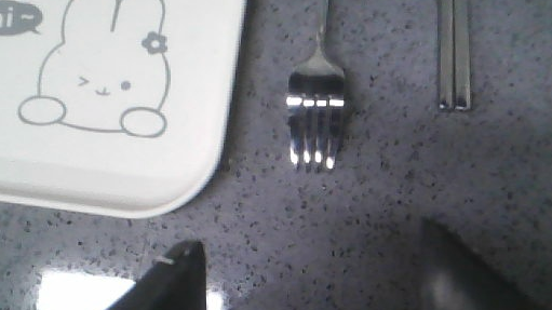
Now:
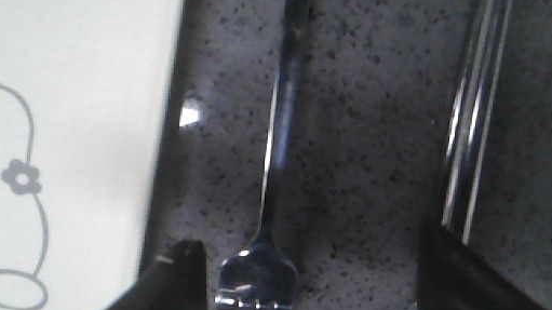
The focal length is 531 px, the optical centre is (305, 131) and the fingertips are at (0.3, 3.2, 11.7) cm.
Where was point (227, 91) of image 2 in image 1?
out of view
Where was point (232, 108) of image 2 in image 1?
out of view
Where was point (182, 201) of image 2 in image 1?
[260, 54]
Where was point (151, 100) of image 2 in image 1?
out of view
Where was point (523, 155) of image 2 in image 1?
[498, 1]
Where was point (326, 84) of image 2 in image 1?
out of view
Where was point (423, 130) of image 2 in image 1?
out of view
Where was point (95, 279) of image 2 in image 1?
[201, 109]
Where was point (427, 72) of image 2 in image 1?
out of view
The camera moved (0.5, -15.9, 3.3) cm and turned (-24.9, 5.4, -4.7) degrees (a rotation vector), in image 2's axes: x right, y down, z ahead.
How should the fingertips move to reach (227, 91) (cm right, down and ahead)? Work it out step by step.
Same point in image 1: out of view, so can't triangulate
Depth ≈ 16.5 cm
Right of the camera = (x - centre x) · depth / focal length = (227 - 305) · 16.5 / 531 = -2.4 cm
Down from the camera = (y - centre y) · depth / focal length = (91 - 131) · 16.5 / 531 = -1.2 cm
Offset = (right, down, depth) - fingertips = (-2.4, -1.2, 16.5) - (0.3, 3.2, 11.7) = (-2.7, -4.4, 4.8) cm
Would closing now pinch that exact spot? no
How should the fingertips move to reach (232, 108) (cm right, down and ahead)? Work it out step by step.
Same point in image 1: out of view, so can't triangulate
Depth ≈ 16.6 cm
Right of the camera = (x - centre x) · depth / focal length = (232 - 305) · 16.6 / 531 = -2.3 cm
Down from the camera = (y - centre y) · depth / focal length = (108 - 131) · 16.6 / 531 = -0.7 cm
Offset = (right, down, depth) - fingertips = (-2.3, -0.7, 16.6) - (0.3, 3.2, 11.7) = (-2.6, -3.9, 4.9) cm
Would closing now pinch that exact spot? no
